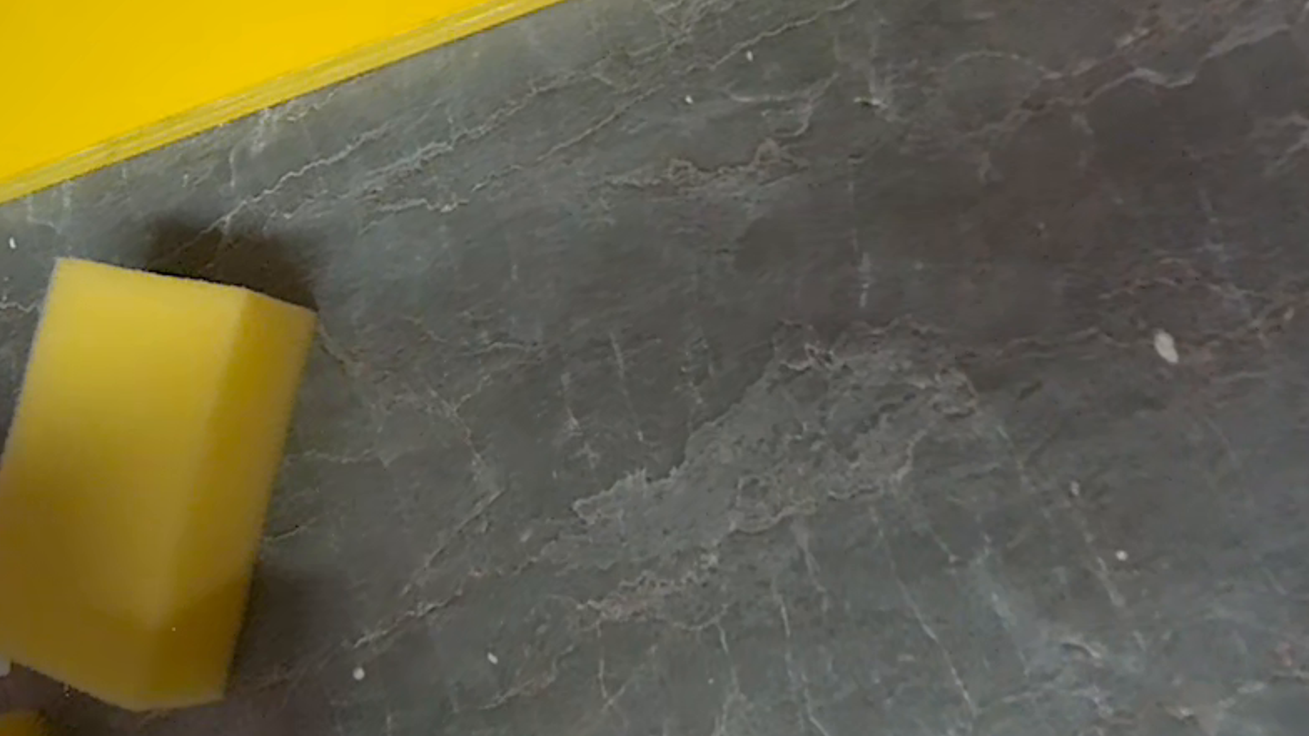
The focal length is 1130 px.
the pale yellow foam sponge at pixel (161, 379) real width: 7.5 centimeters
